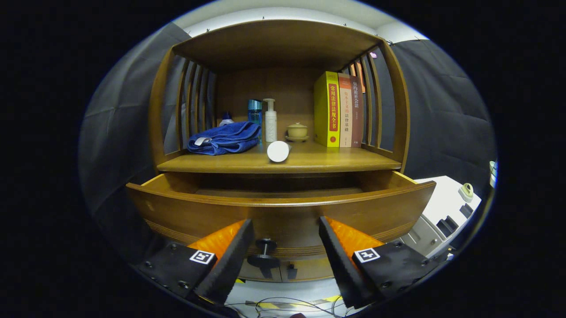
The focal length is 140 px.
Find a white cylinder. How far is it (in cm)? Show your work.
Pixel: (278, 151)
Edges: (266, 152), (289, 152)
Span in pixels = 289 - 266 = 23 px
Real span ≈ 3.6 cm
Depth = focal length · real span / span in pixels = 140 · 3.6 / 23 = 21.9 cm
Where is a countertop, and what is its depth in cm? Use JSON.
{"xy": [309, 164], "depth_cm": 23.4}
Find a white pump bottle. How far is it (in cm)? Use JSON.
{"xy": [270, 120], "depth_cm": 49.2}
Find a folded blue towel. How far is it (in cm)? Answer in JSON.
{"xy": [224, 139], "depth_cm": 30.7}
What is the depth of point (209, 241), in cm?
8.8
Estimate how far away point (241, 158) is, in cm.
28.1
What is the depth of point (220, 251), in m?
0.078
